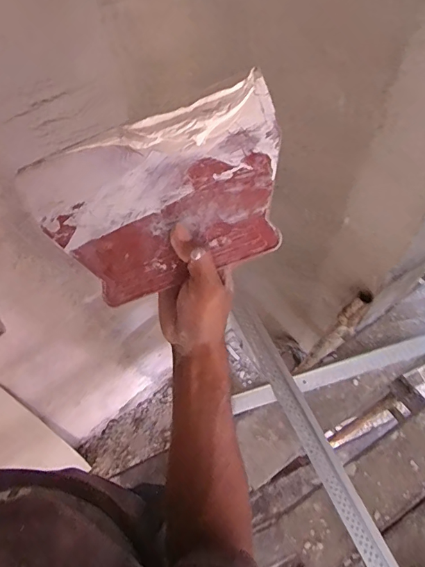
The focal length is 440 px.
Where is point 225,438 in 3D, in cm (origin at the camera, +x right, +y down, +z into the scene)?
(1.2, 14.9, 41.9)

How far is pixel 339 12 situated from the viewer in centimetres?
57.5

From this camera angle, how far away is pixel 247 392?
28.38 inches

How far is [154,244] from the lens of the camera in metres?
0.380

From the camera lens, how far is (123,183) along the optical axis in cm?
37.3

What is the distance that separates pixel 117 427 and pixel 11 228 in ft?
5.895

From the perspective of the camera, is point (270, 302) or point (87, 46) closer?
point (87, 46)

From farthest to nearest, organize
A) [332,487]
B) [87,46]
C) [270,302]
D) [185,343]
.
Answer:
[270,302]
[87,46]
[332,487]
[185,343]

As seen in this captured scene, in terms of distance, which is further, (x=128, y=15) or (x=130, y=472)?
(x=130, y=472)

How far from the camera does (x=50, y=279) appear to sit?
4.035 feet

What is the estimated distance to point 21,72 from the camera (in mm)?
761

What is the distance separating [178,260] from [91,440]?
2421mm

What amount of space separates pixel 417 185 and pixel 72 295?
3.456ft

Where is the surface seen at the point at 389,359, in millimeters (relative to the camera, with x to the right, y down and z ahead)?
(296, 127, 727)

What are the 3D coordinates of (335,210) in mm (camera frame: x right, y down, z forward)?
(237, -141, 845)

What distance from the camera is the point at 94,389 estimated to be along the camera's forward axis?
2.034 meters

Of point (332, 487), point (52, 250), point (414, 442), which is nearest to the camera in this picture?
point (332, 487)

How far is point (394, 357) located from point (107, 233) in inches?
21.68

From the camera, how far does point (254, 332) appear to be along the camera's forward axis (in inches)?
29.73

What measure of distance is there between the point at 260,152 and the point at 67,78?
0.620m

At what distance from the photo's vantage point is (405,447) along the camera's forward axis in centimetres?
70.2

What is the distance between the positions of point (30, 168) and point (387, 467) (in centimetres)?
66.0

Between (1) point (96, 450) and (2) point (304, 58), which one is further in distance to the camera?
(1) point (96, 450)
